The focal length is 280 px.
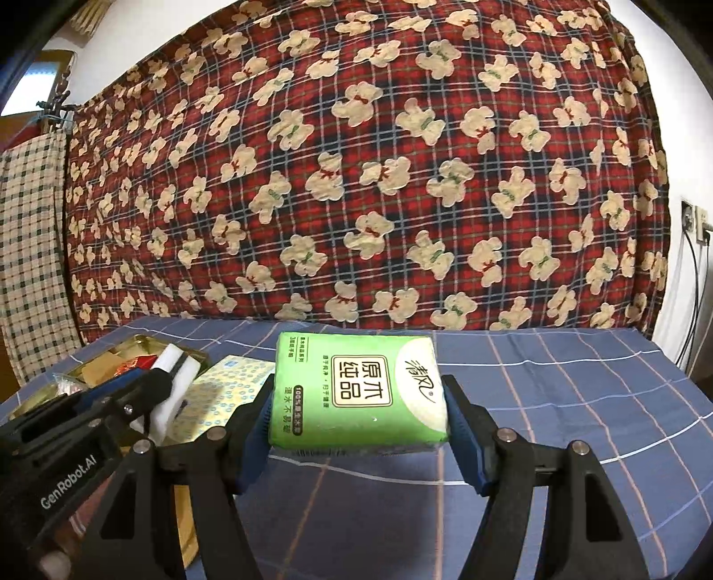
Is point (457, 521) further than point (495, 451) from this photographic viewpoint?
Yes

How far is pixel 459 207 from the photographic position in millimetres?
374

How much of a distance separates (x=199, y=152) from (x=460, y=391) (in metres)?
0.534

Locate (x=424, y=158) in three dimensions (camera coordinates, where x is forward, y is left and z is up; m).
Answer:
(0.350, -0.094, 0.217)

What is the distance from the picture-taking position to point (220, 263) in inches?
17.88

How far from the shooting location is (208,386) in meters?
0.210

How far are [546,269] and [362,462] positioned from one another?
398mm

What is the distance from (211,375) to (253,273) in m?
0.259

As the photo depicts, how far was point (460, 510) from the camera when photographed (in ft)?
0.471

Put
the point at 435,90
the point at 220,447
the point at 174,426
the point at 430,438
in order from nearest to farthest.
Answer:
the point at 220,447
the point at 430,438
the point at 174,426
the point at 435,90

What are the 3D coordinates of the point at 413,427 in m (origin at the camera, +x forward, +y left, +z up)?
(0.089, -0.019, -0.043)

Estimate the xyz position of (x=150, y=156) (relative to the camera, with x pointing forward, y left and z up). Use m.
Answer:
(0.397, 0.456, 0.329)

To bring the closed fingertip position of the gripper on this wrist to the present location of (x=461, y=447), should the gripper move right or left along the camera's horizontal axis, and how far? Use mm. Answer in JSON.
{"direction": "right", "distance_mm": 33}

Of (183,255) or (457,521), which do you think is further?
(183,255)

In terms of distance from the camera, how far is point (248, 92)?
0.346 meters

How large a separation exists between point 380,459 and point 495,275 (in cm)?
33.2

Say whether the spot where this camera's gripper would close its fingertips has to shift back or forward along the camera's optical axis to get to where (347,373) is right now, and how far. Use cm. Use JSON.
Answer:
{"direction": "back", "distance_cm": 2.8}

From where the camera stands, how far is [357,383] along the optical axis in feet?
0.323

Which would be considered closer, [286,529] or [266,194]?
[286,529]

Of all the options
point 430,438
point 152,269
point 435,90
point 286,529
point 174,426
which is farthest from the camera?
point 152,269

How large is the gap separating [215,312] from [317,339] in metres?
0.489

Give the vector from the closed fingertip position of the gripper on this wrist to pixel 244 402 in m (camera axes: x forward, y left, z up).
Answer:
(0.063, 0.091, -0.037)

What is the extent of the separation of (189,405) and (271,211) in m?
0.323

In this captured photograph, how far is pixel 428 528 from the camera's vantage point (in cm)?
13.4

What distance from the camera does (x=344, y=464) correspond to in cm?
19.6

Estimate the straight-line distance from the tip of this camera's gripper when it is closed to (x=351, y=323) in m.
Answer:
0.345

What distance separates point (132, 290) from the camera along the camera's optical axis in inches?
22.73
